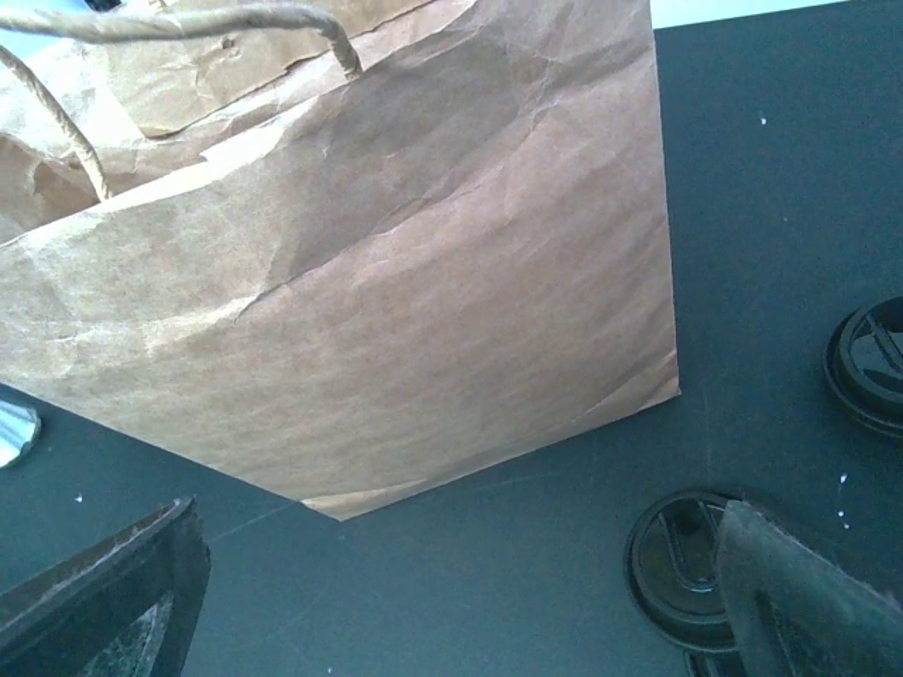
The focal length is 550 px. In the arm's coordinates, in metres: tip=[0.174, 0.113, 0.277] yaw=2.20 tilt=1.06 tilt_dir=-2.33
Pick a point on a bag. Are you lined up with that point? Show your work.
Bag: at (400, 288)
Spot straight below the gripper: (608, 647)
Error right in the picture ~ -0.037 m
Error up in the picture ~ 0.096 m
Picture right, in the arm's axes = (cos(yaw), sin(yaw)) = (cos(2.20), sin(2.20)) = (-0.589, 0.808)
Picture up, in the arm's axes = (-sin(yaw), cos(yaw)) = (-0.808, -0.589)
Move = error right * picture right + error up * picture up = -0.037 * (-0.589, 0.808) + 0.096 * (-0.808, -0.589) = (-0.056, -0.086) m
New position = tip + move = (0.174, 0.113) + (-0.056, -0.086) = (0.118, 0.027) m
Distance to move = sqrt((-0.056)**2 + (-0.086)**2) = 0.103 m
Lined up (within 0.02 m)? 0.103 >= 0.02, so no
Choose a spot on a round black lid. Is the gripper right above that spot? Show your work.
Round black lid: at (864, 356)
Spot straight below the gripper: (608, 647)
Error right in the picture ~ 0.165 m
Error up in the picture ~ 0.138 m
Picture right, in the arm's axes = (cos(yaw), sin(yaw)) = (cos(2.20), sin(2.20)) = (-0.589, 0.808)
Picture up, in the arm's axes = (-sin(yaw), cos(yaw)) = (-0.808, -0.589)
Move = error right * picture right + error up * picture up = 0.165 * (-0.589, 0.808) + 0.138 * (-0.808, -0.589) = (-0.209, 0.052) m
New position = tip + move = (0.174, 0.113) + (-0.209, 0.052) = (-0.035, 0.165) m
Distance to move = sqrt((-0.209)**2 + 0.052**2) = 0.215 m
Lined up (within 0.02 m)? 0.215 >= 0.02, so no
